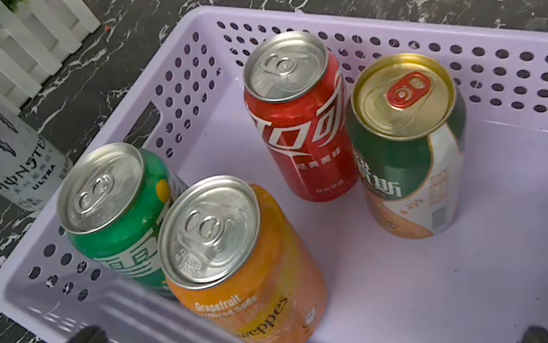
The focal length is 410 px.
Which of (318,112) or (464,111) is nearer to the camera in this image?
(464,111)

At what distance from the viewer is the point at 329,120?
9.97 inches

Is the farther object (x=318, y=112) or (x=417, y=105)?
(x=318, y=112)

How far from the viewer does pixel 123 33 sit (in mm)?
560

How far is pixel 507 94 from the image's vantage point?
282mm

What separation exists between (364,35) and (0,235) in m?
0.390

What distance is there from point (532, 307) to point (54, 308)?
312 millimetres

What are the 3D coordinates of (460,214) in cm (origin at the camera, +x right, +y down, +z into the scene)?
(13.2, 2.8, 28.6)

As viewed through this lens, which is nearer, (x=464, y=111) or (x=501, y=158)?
(x=464, y=111)

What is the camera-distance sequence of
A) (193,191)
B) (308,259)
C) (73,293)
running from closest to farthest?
(193,191) → (308,259) → (73,293)

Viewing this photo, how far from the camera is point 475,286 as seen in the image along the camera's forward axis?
263mm

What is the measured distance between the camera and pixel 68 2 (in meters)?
0.550

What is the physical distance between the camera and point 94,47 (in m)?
0.564

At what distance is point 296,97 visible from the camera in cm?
23.7

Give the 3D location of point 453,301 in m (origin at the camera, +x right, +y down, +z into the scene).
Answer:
(0.114, 0.075, 0.264)

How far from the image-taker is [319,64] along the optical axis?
0.798ft

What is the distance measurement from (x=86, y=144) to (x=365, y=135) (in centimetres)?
35.4

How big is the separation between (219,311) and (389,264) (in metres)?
0.133

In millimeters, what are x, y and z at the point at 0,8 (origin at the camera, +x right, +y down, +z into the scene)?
(-312, -178, 489)

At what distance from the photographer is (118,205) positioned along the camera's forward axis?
243 mm

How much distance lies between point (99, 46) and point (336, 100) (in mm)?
430

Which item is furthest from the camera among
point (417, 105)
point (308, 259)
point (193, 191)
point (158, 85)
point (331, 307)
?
point (158, 85)

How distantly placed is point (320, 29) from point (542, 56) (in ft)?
0.530
